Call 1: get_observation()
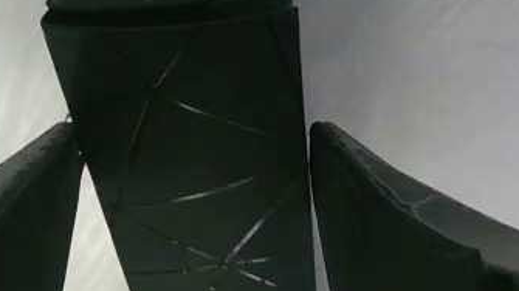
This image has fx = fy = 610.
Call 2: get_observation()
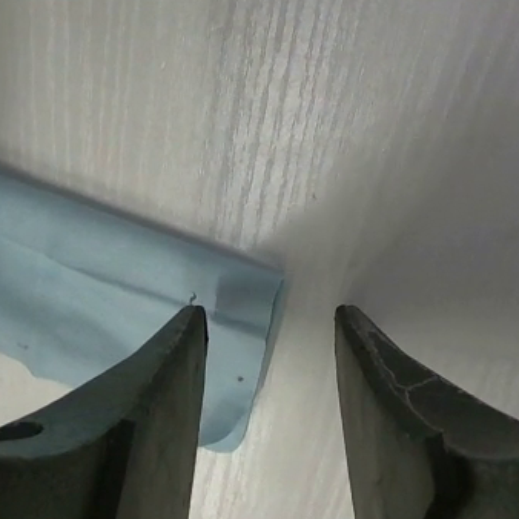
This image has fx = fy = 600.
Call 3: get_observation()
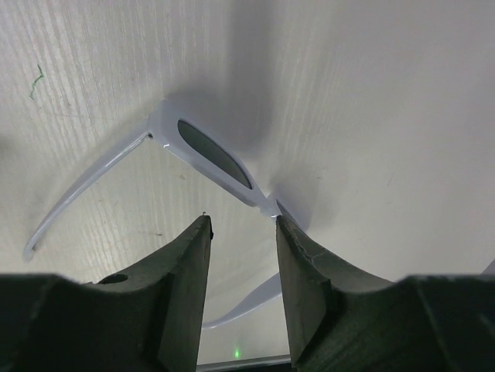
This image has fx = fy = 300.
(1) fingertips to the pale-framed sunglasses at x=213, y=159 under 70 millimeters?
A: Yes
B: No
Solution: A: Yes
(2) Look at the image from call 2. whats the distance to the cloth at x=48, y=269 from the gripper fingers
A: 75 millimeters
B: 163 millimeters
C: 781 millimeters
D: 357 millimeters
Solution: A: 75 millimeters
